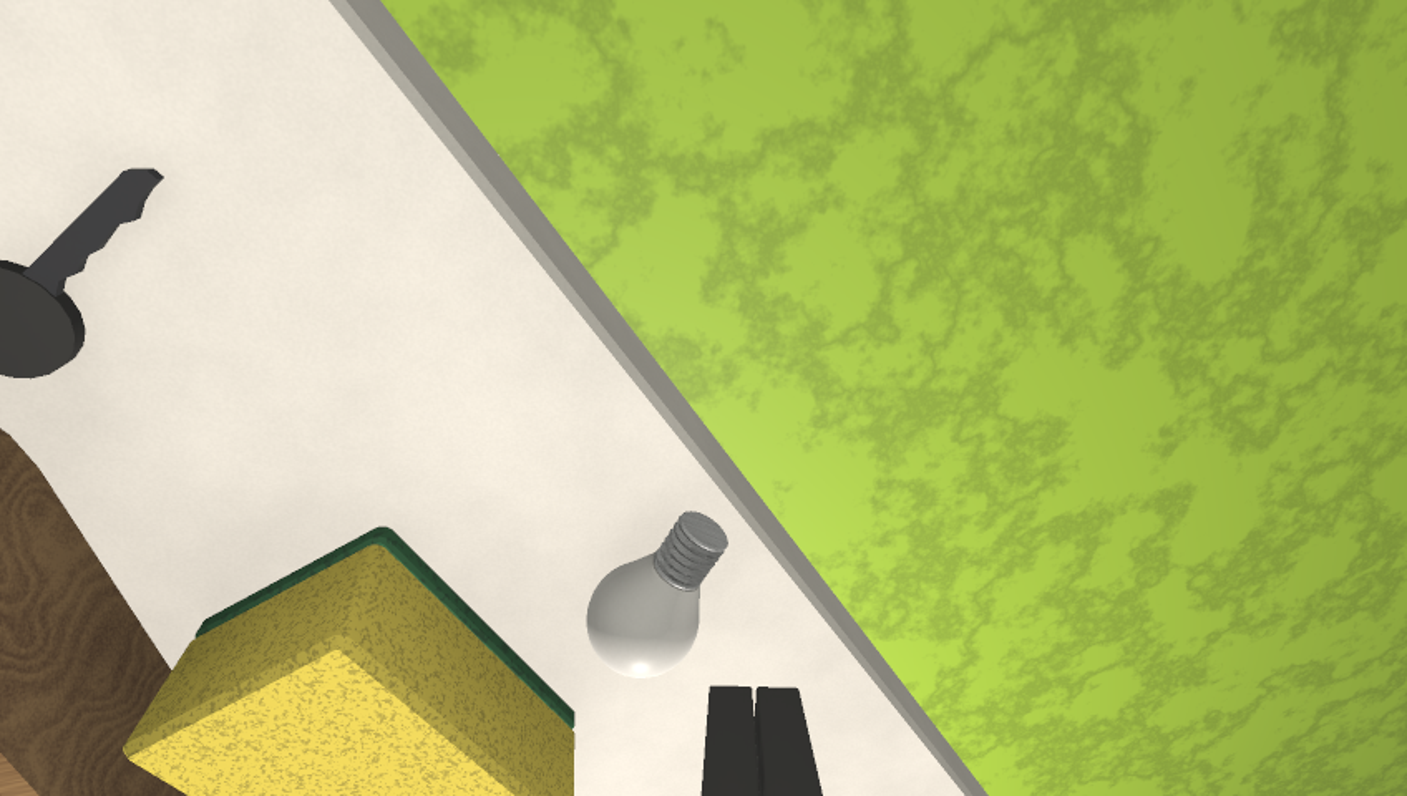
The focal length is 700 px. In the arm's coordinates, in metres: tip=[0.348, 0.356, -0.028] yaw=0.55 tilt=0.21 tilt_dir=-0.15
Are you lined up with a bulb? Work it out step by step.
Bulb: at (656, 601)
Spot straight below the gripper: (710, 555)
Gap right in the picture ~ -0.013 m
Gap up in the picture ~ -0.008 m
Picture right, in the arm's axes = (cos(yaw), sin(yaw)) = (cos(0.55), sin(0.55)) = (0.853, 0.523)
Picture up, in the arm's axes = (-sin(yaw), cos(yaw)) = (-0.523, 0.853)
Move = gap right * picture right + gap up * picture up = -0.013 * (0.853, 0.523) + (-0.008) * (-0.523, 0.853) = (-0.007, -0.014) m
Target = tip + move = (0.348, 0.356) + (-0.007, -0.014) = (0.341, 0.342) m
Distance to move = sqrt((-0.007)**2 + (-0.014)**2) = 0.016 m
Lined up (within 0.02 m)? 0.016 < 0.02, so yes
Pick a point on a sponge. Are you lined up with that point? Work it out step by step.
Sponge: at (355, 692)
Spot straight below the gripper: (710, 555)
Gap right in the picture ~ -0.077 m
Gap up in the picture ~ -0.011 m
Picture right, in the arm's axes = (cos(yaw), sin(yaw)) = (cos(0.55), sin(0.55)) = (0.853, 0.523)
Picture up, in the arm's axes = (-sin(yaw), cos(yaw)) = (-0.523, 0.853)
Move = gap right * picture right + gap up * picture up = -0.077 * (0.853, 0.523) + (-0.011) * (-0.523, 0.853) = (-0.060, -0.050) m
Target = tip + move = (0.348, 0.356) + (-0.060, -0.050) = (0.288, 0.306) m
Distance to move = sqrt((-0.060)**2 + (-0.050)**2) = 0.078 m
Lined up (within 0.02 m)? 0.078 >= 0.02, so no
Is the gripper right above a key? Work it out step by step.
Key: at (38, 287)
Spot straight below the gripper: (710, 555)
Gap right in the picture ~ -0.128 m
Gap up in the picture ~ 0.067 m
Picture right, in the arm's axes = (cos(yaw), sin(yaw)) = (cos(0.55), sin(0.55)) = (0.853, 0.523)
Picture up, in the arm's axes = (-sin(yaw), cos(yaw)) = (-0.523, 0.853)
Move = gap right * picture right + gap up * picture up = -0.128 * (0.853, 0.523) + 0.067 * (-0.523, 0.853) = (-0.144, -0.010) m
Target = tip + move = (0.348, 0.356) + (-0.144, -0.010) = (0.204, 0.346) m
Distance to move = sqrt((-0.144)**2 + (-0.010)**2) = 0.144 m
Lined up (within 0.02 m)? 0.144 >= 0.02, so no
